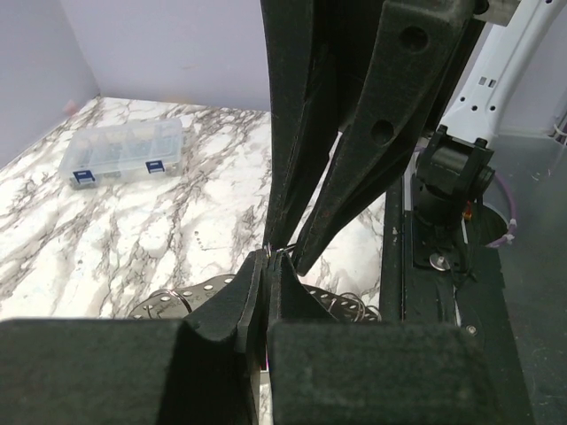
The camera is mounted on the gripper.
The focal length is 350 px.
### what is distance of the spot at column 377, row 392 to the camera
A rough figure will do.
Roughly 0.03 metres from the viewpoint.

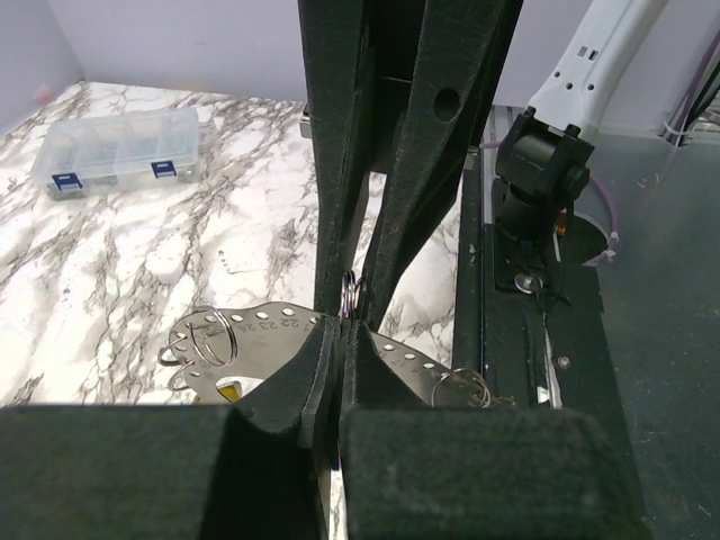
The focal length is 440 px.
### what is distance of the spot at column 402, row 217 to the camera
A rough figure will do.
Roughly 0.14 metres from the viewpoint.

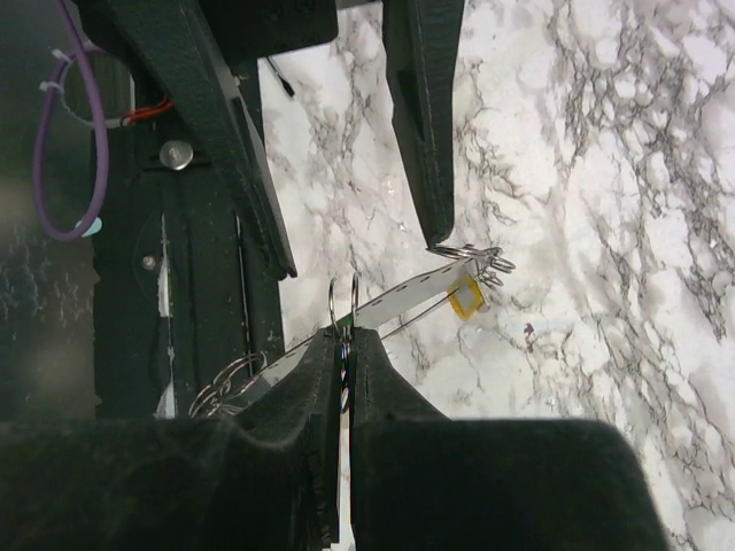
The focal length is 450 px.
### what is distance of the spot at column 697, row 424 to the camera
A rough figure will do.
Roughly 0.37 metres from the viewpoint.

